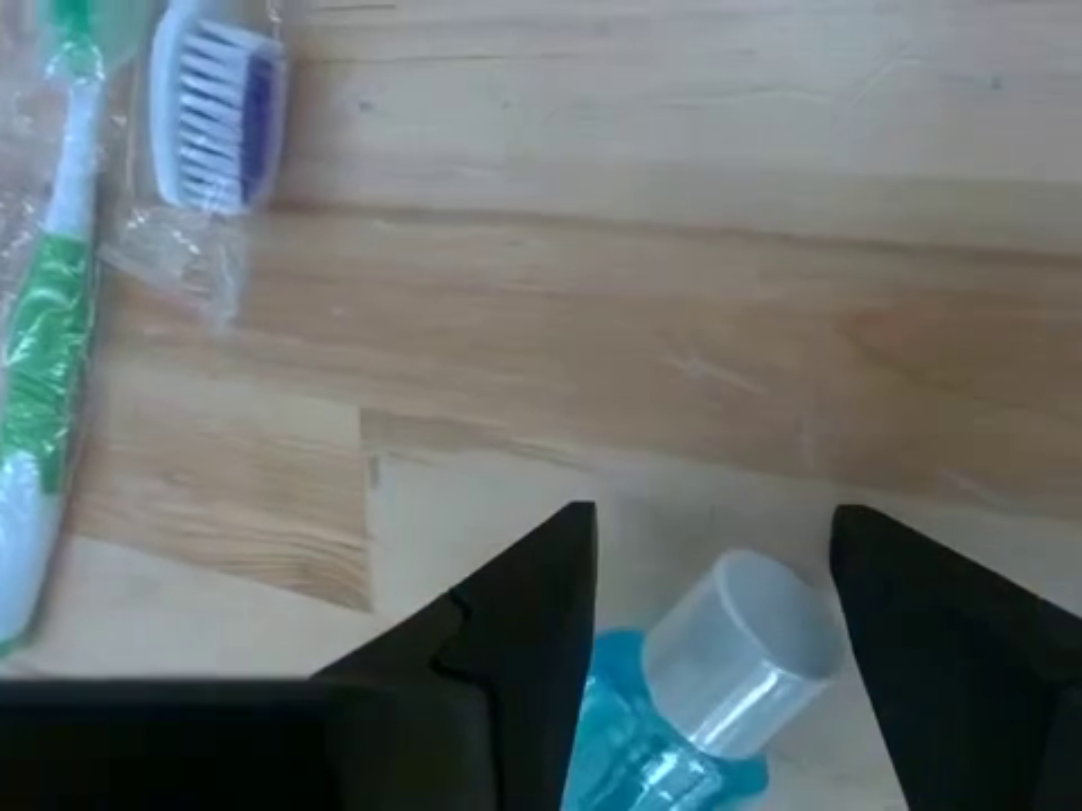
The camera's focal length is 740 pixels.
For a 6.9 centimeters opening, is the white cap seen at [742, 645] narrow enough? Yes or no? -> yes
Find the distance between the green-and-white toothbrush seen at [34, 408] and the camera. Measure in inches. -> ~5.9 inches
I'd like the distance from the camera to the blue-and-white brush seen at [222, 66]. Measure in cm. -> ~11.0 centimeters
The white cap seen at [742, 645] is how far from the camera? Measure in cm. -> ~10.0 centimeters
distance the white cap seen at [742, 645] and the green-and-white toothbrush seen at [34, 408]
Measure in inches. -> ~6.0 inches
